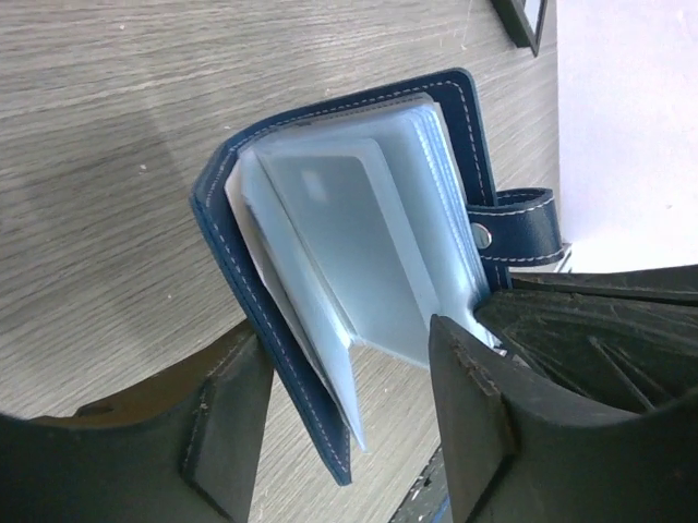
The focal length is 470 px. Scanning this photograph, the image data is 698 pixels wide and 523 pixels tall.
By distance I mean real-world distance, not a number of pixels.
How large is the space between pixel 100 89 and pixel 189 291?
8.4cm

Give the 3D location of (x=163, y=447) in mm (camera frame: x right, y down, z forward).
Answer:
(-26, 26, 65)

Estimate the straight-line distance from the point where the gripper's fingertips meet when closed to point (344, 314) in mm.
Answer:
4

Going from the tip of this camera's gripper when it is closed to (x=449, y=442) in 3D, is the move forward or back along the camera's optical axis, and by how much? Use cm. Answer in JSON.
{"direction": "back", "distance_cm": 3.3}

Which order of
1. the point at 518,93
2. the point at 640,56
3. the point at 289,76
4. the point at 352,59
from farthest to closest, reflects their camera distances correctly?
the point at 640,56, the point at 518,93, the point at 352,59, the point at 289,76

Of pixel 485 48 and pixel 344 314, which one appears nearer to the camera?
pixel 344 314

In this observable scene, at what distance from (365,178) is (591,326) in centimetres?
8.0

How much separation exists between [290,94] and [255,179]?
0.13 meters

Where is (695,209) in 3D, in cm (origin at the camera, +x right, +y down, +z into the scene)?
(45.3, -6.8, 60.0)

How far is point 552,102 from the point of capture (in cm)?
59.2

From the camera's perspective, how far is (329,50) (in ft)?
0.85

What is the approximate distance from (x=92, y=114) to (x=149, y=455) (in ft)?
0.47

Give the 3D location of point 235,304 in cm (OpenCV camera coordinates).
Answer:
(-5.4, 2.0, 22.3)

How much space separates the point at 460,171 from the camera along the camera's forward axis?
0.14 metres

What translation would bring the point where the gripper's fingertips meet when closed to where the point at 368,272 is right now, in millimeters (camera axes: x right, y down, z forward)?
(6, -15, -8)

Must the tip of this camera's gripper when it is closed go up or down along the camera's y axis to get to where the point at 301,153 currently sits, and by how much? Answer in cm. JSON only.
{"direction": "up", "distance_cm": 4.6}

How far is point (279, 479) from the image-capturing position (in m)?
0.26

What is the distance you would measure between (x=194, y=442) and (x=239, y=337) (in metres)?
0.04

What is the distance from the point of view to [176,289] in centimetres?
19.8

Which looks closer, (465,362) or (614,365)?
(465,362)

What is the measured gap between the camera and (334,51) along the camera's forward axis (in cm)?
26.1

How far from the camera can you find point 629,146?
1.998 ft

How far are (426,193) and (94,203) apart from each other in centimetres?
12.0

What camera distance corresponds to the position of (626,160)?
0.62 meters

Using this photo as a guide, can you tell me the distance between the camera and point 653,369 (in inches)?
5.36

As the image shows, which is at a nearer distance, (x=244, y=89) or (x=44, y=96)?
(x=44, y=96)

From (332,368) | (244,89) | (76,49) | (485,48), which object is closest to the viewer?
(332,368)
